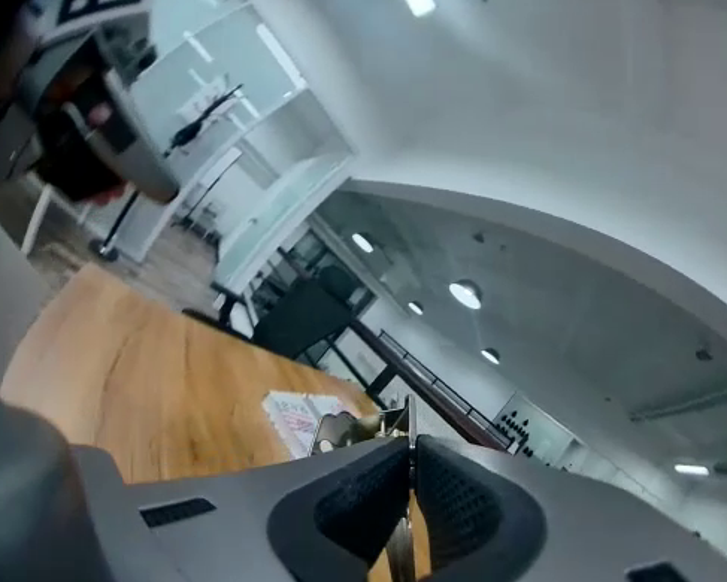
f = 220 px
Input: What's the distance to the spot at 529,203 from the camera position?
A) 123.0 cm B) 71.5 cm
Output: A)
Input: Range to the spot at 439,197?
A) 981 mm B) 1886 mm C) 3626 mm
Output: B)
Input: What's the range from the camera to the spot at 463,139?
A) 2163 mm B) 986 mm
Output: A)
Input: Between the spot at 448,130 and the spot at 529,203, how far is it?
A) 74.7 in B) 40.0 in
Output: A)
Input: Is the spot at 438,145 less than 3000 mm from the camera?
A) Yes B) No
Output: A)
